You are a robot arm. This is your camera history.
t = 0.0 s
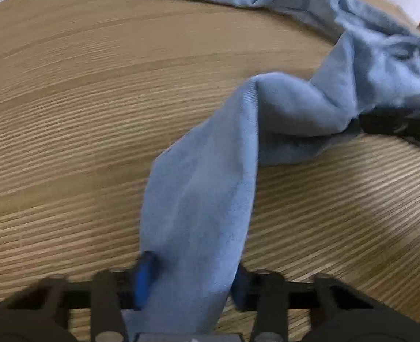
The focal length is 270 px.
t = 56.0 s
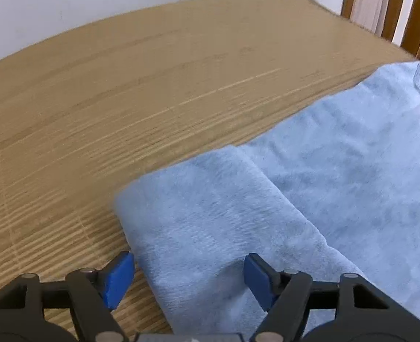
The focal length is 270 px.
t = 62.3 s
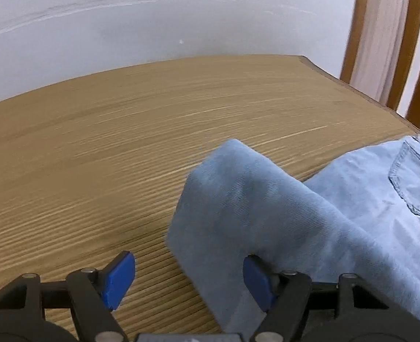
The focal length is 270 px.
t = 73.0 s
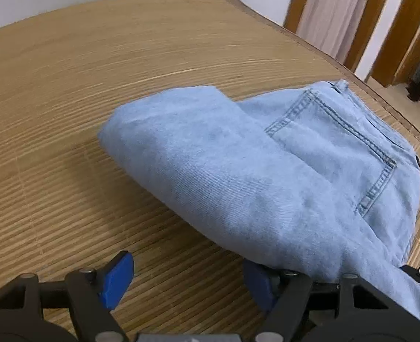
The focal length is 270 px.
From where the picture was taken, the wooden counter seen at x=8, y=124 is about 24.9cm away.
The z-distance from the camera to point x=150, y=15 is 49.8cm.
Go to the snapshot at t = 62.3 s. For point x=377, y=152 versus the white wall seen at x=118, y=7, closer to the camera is point x=377, y=152.
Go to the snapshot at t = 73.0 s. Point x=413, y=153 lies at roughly 30.1cm from the camera.
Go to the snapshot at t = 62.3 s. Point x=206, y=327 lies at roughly 17.7cm from the camera.
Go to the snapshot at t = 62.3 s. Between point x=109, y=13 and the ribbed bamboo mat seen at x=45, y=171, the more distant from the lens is point x=109, y=13.
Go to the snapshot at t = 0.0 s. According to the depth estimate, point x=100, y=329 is 5.7cm from the camera.
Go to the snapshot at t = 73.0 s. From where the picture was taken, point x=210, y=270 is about 18.8cm away.
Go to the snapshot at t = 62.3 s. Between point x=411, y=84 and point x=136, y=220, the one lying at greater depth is point x=411, y=84.
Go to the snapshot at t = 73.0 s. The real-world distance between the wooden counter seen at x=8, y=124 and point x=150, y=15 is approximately 38.6cm.
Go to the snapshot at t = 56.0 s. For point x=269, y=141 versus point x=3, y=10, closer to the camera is point x=269, y=141.
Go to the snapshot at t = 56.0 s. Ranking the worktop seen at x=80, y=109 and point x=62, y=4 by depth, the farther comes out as point x=62, y=4.
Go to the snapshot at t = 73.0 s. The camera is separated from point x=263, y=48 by 47.2cm.
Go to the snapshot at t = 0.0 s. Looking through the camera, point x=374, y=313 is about 5.9cm away.
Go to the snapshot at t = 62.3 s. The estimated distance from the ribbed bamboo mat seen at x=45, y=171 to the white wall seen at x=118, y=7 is 43.1cm.
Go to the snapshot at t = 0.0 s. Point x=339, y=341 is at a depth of 5.1cm.
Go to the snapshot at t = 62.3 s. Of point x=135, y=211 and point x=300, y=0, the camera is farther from point x=300, y=0.
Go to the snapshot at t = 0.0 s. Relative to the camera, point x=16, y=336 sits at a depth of 4.5cm.
